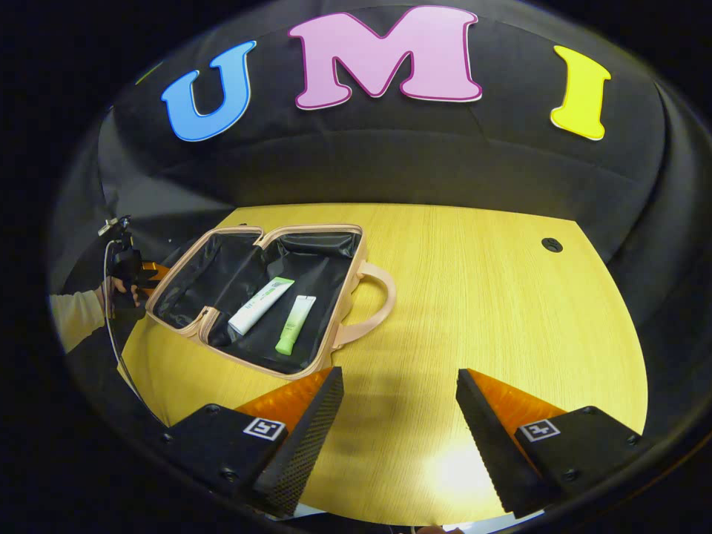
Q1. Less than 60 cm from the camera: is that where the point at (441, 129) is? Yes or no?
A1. yes

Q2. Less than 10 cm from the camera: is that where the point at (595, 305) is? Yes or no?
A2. no

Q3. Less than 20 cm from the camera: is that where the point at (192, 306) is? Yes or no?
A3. no

